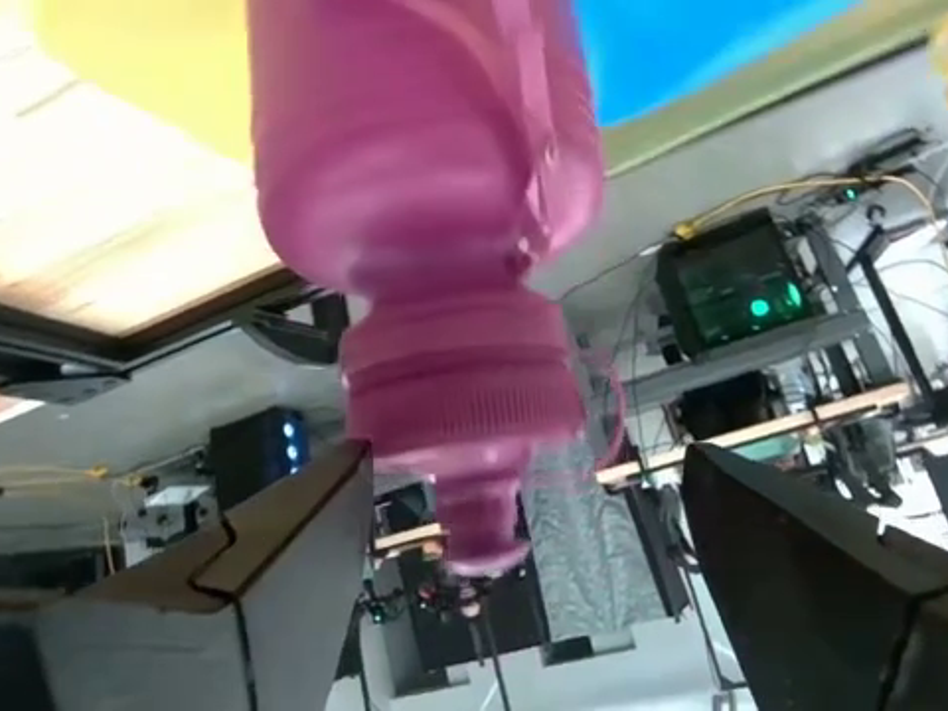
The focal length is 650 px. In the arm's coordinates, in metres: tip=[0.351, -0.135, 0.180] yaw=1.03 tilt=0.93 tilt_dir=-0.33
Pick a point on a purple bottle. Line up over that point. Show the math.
Purple bottle: pixel (425, 137)
Spot straight below the gripper: (510, 403)
Error right in the picture ≈ -0.003 m
Error up in the picture ≈ 0.016 m
Picture right, in the arm's axes = (cos(yaw), sin(yaw)) = (cos(1.03), sin(1.03)) = (0.515, 0.857)
Picture up, in the arm's axes = (-sin(yaw), cos(yaw)) = (-0.857, 0.515)
Move = error right × picture right + error up × picture up = -0.003 × (0.515, 0.857) + 0.016 × (-0.857, 0.515) = (-0.015, 0.006) m
Target = tip + move = (0.351, -0.135) + (-0.015, 0.006) = (0.336, -0.129) m
Distance to move = √((-0.015)² + 0.006²) = 0.016 m
Lined up to begin with (within 0.02 m)? 0.016 < 0.02, so yes
